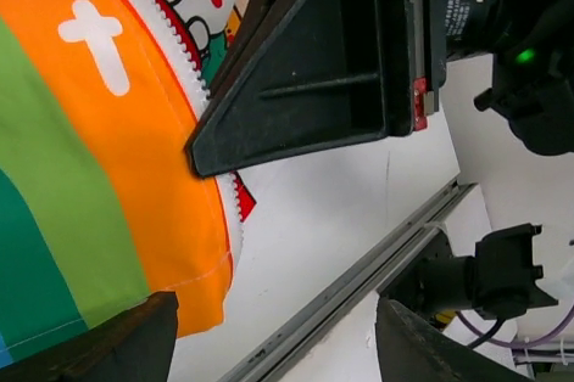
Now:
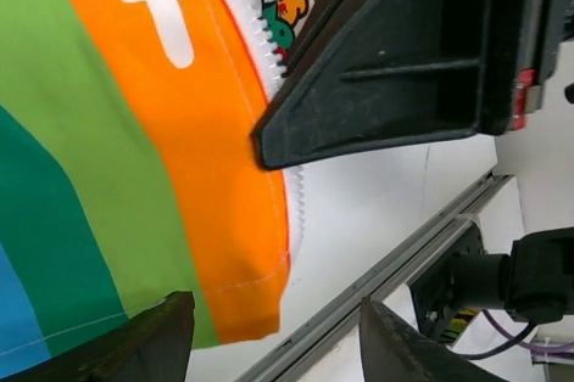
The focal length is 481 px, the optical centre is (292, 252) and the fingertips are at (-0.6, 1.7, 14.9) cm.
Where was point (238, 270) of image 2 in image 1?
[181, 269]
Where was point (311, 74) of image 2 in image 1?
[231, 95]
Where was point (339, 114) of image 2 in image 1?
[261, 127]
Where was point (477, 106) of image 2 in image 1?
[383, 113]
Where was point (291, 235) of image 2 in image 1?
[231, 237]
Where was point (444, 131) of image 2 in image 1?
[356, 136]
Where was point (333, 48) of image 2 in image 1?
[247, 71]
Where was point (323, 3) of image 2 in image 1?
[240, 36]
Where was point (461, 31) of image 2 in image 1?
[363, 51]
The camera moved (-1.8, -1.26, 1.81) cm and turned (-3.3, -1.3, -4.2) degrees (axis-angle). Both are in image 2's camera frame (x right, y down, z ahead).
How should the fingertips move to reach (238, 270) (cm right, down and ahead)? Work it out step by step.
Same point in image 1: (181, 269)
Lens distortion: small
Without the rotation = (181, 269) rotated by (3.3, 1.3, 4.2) degrees = (192, 234)
Disparity in x = 192 - 238 = -46 px
Pixels from centre = 192 - 292 = -100 px
Depth = (focal length * move right - pixels from centre * move ahead) / disparity = (481 * (-1.8) - (-100) * 1.81) / (-46) = (-865.8 - (-181)) / (-46) = -684.8 / (-46) = 14.9 cm
Right of the camera = (x - centre x) * depth / focal length = (238 - 292) * 14.9 / 481 = -1.7 cm
Down from the camera = (y - centre y) * depth / focal length = (270 - 252) * 14.9 / 481 = 0.6 cm
Offset = (right, down, depth) - fingertips = (-1.7, 0.6, 14.9) - (-0.6, 1.7, 14.9) = (-1.1, -1.1, 0.0) cm
Would the fingertips close on that exact spot? maybe
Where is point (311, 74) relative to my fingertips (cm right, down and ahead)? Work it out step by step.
Same point in image 1: (231, 95)
Lens distortion: small
Without the rotation = (231, 95) rotated by (3.3, 1.3, 4.2) degrees = (254, 60)
Disparity in x = 254 - 311 = -57 px
Pixels from centre = 254 - 292 = -38 px
Depth = (focal length * move right - pixels from centre * move ahead) / disparity = (481 * (-1.8) - (-38) * 1.81) / (-57) = (-865.8 - (-68.78)) / (-57) = -797.02 / (-57) = 14.0 cm
Right of the camera = (x - centre x) * depth / focal length = (311 - 292) * 14.0 / 481 = 0.6 cm
Down from the camera = (y - centre y) * depth / focal length = (74 - 252) * 14.0 / 481 = -5.2 cm
Offset = (right, down, depth) - fingertips = (0.6, -5.2, 14.0) - (-0.6, 1.7, 14.9) = (1.2, -6.9, -0.9) cm
Would the fingertips close on that exact spot? no
